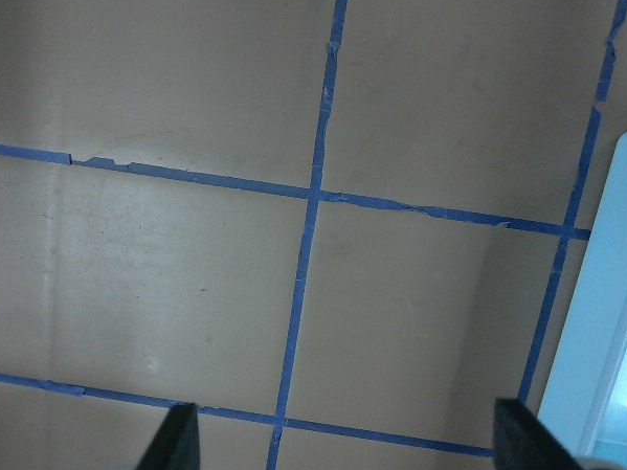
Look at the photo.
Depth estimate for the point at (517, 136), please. 0.440 metres
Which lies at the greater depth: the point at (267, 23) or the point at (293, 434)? the point at (293, 434)
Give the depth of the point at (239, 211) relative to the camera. 0.462 metres
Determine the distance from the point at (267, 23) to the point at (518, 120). 0.239 metres
